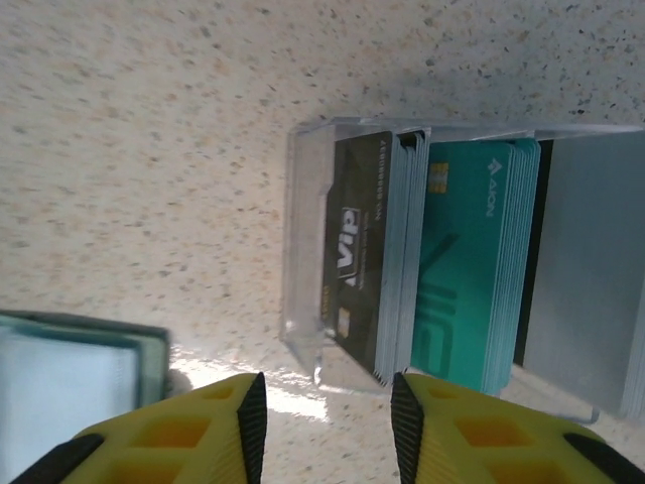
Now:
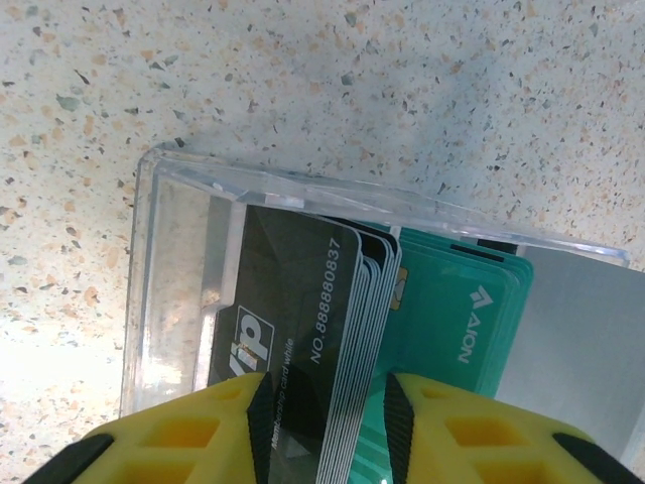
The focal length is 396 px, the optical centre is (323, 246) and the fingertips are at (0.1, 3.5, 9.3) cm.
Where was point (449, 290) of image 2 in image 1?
[475, 168]
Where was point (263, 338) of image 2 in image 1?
[355, 220]
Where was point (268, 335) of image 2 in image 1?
[357, 216]
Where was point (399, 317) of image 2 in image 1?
[446, 197]
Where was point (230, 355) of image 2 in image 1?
[338, 242]
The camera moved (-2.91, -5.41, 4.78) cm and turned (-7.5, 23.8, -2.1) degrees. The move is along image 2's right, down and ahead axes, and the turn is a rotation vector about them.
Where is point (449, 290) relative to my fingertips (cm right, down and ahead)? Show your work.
Same point in image 1: (475, 168)
Lens distortion: small
With the camera's turn undone = (475, 168) rotated by (7.5, -23.8, 2.1) degrees = (309, 122)
Parallax in y = 122 − 290 = -168 px
Pixels from centre = 122 − 246 = -124 px
Depth = (focal length × move down − pixels from centre × move ahead) ÷ parallax = (396 × (-5.41) − (-124) × 4.78) ÷ (-168) = (-2142.36 − (-592.72)) ÷ (-168) = -1549.64 ÷ (-168) = 9.2 cm
Right of the camera = (x − centre x) × depth ÷ focal length = (449 − 323) × 9.2 ÷ 396 = 2.9 cm
Down from the camera = (y − centre y) × depth ÷ focal length = (290 − 246) × 9.2 ÷ 396 = 1.0 cm
From the fingertips = (right, down, depth) − fingertips = (2.9, 1.0, 9.2) − (0.1, 3.5, 9.3) = (2.8, -2.5, -0.1) cm
Between the fingers? no
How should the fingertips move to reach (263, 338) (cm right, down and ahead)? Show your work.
Same point in image 1: (355, 220)
Lens distortion: small
With the camera's turn undone = (355, 220) rotated by (7.5, -23.8, 2.1) degrees = (186, 162)
Parallax in y = 162 − 338 = -176 px
Pixels from centre = 162 − 246 = -84 px
Depth = (focal length × move down − pixels from centre × move ahead) ÷ parallax = (396 × (-5.41) − (-84) × 4.78) ÷ (-176) = (-2142.36 − (-401.52)) ÷ (-176) = -1740.84 ÷ (-176) = 9.9 cm
Right of the camera = (x − centre x) × depth ÷ focal length = (263 − 323) × 9.9 ÷ 396 = -1.5 cm
Down from the camera = (y − centre y) × depth ÷ focal length = (338 − 246) × 9.9 ÷ 396 = 2.3 cm
From the fingertips = (right, down, depth) − fingertips = (-1.5, 2.3, 9.9) − (0.1, 3.5, 9.3) = (-1.6, -1.2, 0.6) cm
Between the fingers? maybe
